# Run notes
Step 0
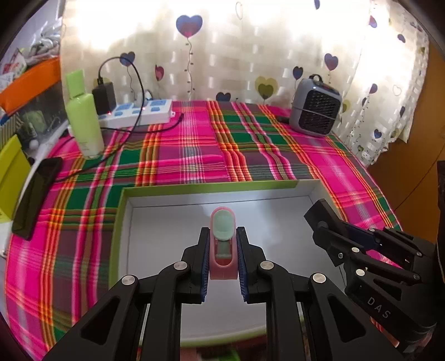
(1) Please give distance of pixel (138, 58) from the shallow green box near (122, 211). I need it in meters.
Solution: 0.417 m.
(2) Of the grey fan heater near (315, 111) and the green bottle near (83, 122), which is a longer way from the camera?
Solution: The grey fan heater.
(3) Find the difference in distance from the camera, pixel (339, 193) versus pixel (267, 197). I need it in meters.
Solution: 0.035 m.
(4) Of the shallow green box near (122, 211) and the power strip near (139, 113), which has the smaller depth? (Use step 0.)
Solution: The shallow green box.
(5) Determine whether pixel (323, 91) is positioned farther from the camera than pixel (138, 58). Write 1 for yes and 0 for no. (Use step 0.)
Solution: 0
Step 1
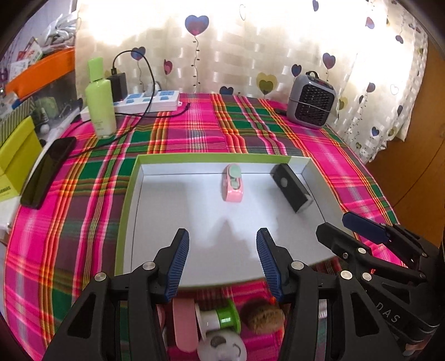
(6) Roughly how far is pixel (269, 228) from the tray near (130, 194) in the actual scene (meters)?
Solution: 0.154 m.
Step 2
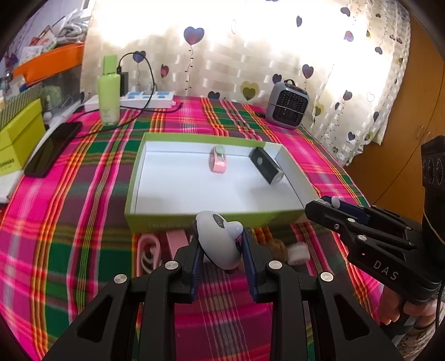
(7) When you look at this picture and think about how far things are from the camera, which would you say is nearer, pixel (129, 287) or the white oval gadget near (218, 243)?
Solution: Pixel (129, 287).
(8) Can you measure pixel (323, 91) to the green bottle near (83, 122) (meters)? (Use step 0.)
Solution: 0.436 m.
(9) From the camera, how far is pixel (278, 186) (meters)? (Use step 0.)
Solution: 0.196 m.
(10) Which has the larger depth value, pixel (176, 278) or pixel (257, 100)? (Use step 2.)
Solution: Pixel (257, 100).
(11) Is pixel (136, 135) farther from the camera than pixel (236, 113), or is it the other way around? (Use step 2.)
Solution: Pixel (236, 113).
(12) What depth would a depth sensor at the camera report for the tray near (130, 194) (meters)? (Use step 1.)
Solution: 0.158 m.
